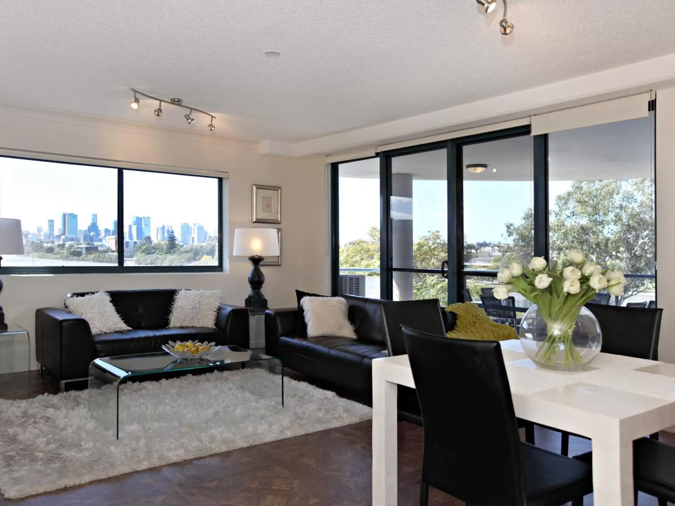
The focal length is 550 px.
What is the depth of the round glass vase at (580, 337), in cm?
217.6
